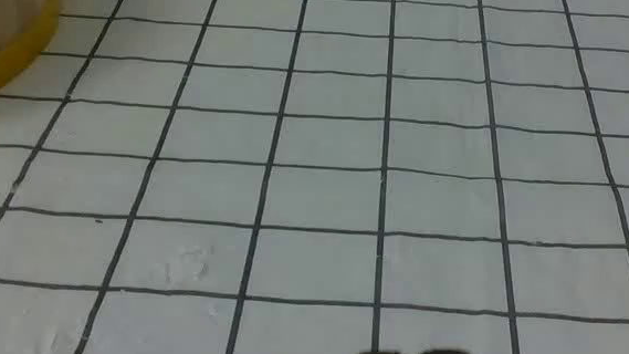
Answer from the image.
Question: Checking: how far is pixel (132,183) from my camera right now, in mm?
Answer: Somewhere near 402 millimetres.

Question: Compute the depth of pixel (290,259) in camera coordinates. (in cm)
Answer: The depth is 36.6 centimetres.

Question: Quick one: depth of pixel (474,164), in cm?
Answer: Somewhere near 41.6 centimetres.

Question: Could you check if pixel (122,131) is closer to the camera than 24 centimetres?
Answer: no

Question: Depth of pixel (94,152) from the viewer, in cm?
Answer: Close to 42.0 centimetres.

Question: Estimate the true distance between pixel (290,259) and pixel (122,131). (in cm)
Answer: Just about 11.1 centimetres.

